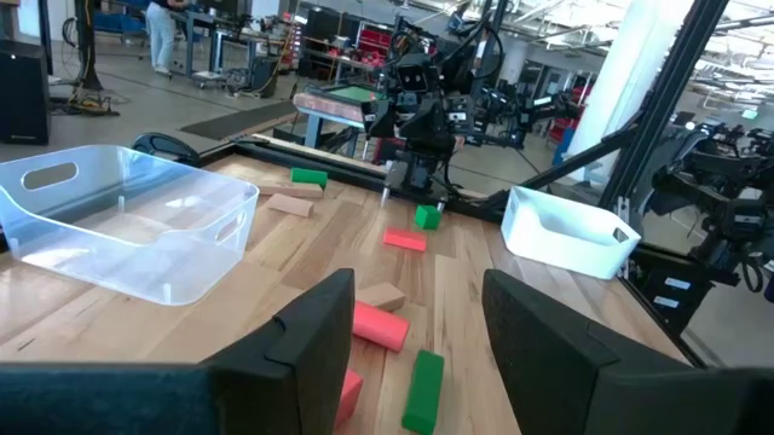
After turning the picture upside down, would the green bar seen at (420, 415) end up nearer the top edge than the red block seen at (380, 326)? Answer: yes
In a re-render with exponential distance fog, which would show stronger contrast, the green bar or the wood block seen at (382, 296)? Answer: the green bar
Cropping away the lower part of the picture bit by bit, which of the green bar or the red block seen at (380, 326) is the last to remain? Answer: the red block
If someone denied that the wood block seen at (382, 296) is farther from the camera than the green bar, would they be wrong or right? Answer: wrong
